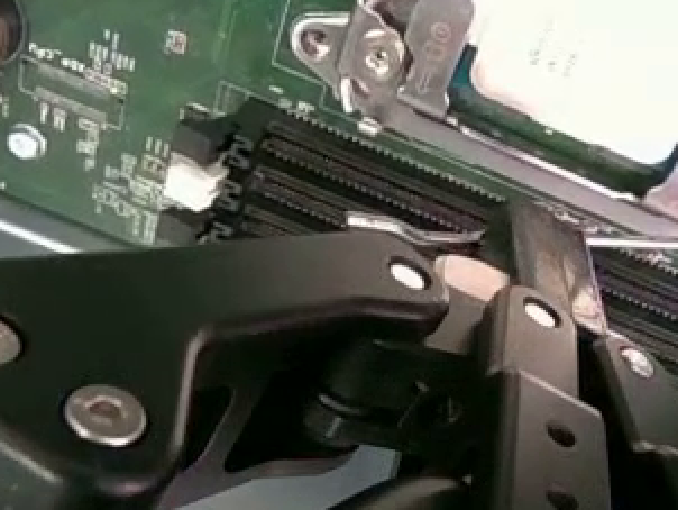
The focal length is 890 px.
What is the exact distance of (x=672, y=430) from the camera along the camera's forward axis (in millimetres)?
109

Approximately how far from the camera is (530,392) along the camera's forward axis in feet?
0.317

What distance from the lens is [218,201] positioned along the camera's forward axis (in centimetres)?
18.1

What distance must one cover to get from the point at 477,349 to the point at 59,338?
0.173 feet

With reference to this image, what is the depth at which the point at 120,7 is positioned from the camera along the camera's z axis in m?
0.178

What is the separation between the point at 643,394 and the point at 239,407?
0.053 metres

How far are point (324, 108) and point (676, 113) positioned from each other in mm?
67

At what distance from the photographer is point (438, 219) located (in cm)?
18.2

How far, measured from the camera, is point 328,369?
0.112 metres

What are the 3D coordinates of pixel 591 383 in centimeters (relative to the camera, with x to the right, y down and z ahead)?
(3.4, 1.7, 11.7)

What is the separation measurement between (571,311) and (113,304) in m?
0.066

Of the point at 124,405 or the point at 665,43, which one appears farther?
the point at 665,43

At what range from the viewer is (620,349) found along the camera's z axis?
0.402 feet

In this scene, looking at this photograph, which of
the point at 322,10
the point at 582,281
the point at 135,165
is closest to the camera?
the point at 582,281

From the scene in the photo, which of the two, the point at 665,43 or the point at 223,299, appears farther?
the point at 665,43

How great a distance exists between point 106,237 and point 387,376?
11.6cm

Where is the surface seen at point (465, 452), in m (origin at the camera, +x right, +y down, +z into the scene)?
(0.014, 0.022, 0.096)

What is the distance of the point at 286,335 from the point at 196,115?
94 millimetres

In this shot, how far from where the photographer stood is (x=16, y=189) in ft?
0.690

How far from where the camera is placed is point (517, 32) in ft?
0.494

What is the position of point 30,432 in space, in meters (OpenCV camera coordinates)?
(-0.024, 0.014, 0.073)

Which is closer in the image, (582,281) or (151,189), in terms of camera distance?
(582,281)

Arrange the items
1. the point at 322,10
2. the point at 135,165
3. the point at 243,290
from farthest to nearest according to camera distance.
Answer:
the point at 135,165, the point at 322,10, the point at 243,290
